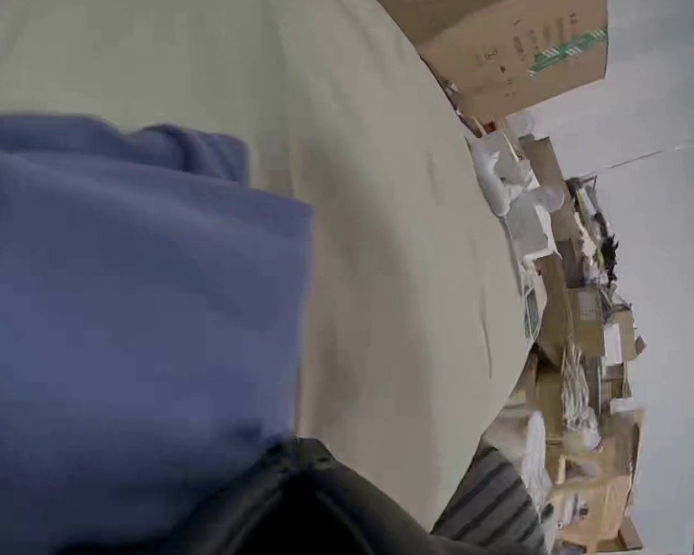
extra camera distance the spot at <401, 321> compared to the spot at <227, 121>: 5.5 cm
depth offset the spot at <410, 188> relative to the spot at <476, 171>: -24.7 cm
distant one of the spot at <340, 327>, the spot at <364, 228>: the spot at <364, 228>
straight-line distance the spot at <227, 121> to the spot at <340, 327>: 10.1 cm
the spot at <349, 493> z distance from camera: 6.7 cm
